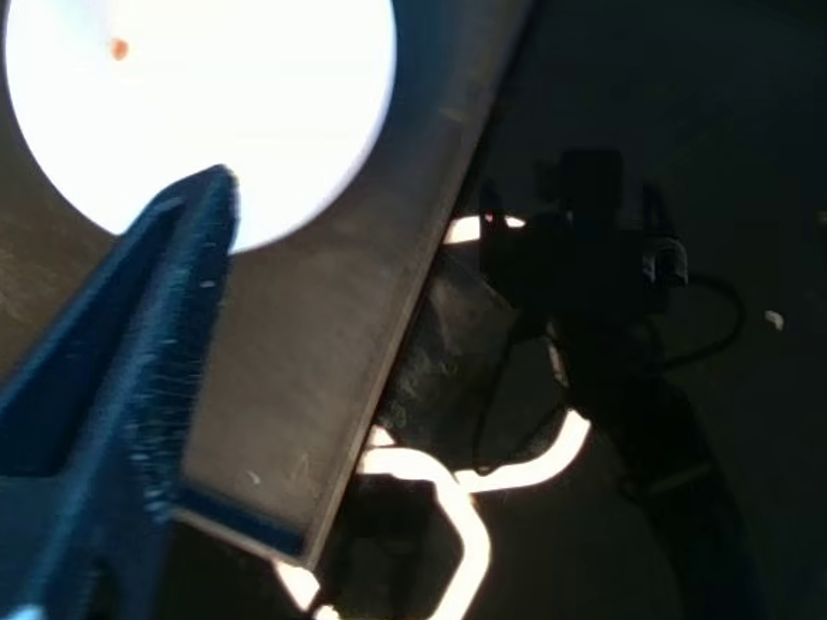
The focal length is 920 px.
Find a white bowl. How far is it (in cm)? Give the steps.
Pixel: (199, 34)
Opposite edges: (7, 13), (394, 67)
Apparent span = √((394 - 7)² + (67 - 13)²) = 391 px
Real span ≈ 12.3 cm
Distance = focal length × real span / apparent span = 920 × 12.3 / 391 = 28.9 cm
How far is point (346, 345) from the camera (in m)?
0.318
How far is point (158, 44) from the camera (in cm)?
29.6
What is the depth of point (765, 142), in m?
0.298
